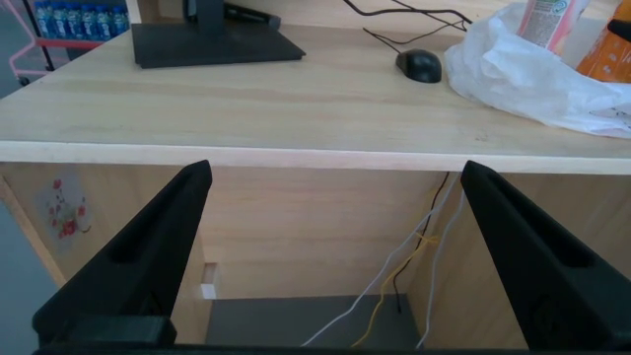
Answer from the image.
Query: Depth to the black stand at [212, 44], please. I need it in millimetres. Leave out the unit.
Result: 454
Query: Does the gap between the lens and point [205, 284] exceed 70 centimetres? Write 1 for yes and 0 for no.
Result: 1
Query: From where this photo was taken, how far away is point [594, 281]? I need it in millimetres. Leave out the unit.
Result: 76
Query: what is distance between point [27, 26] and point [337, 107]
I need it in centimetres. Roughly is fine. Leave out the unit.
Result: 171
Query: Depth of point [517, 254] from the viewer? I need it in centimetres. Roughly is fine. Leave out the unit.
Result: 10
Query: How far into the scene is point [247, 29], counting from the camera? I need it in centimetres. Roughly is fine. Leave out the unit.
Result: 53
